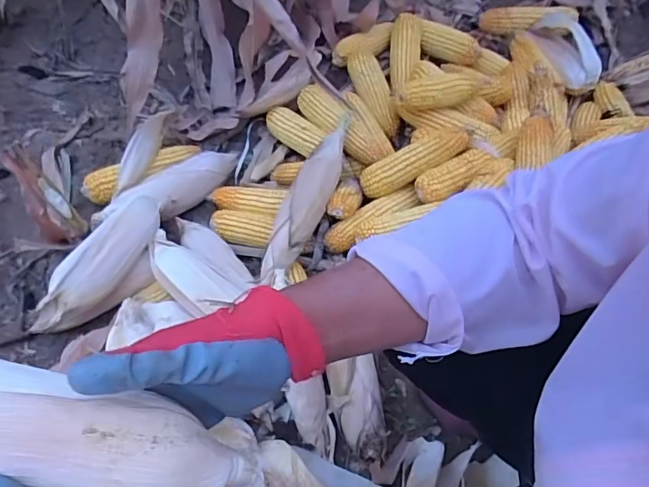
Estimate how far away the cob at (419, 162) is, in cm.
83.8
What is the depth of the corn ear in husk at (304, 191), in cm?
81.8
